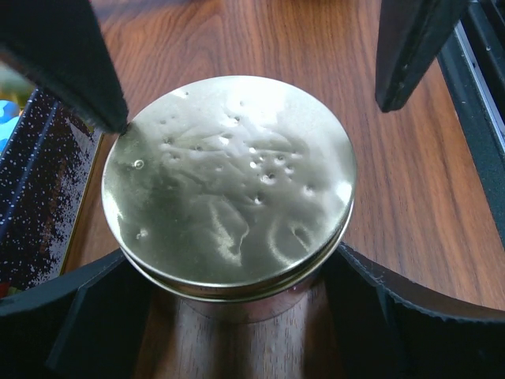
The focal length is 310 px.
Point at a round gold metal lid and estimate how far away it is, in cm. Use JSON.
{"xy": [229, 181], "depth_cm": 9.5}
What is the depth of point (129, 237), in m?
0.087
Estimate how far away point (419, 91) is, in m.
0.208
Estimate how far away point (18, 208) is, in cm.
12.3
